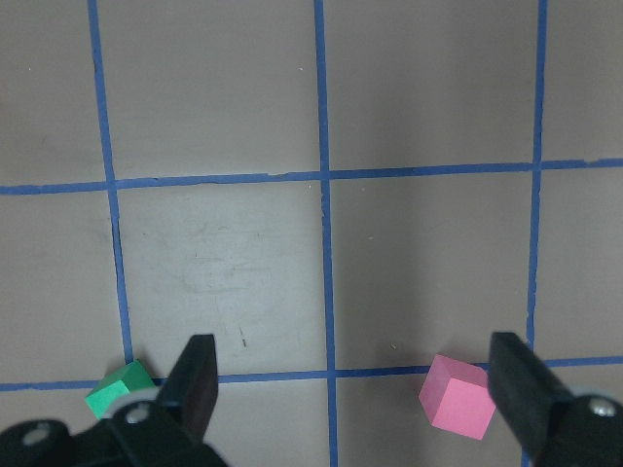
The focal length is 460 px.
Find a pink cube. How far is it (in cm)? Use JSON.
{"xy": [456, 395], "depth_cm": 48.6}
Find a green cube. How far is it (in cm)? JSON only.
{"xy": [116, 389], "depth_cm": 49.0}
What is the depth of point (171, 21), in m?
0.481
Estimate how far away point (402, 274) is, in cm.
52.8
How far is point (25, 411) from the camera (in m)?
0.545
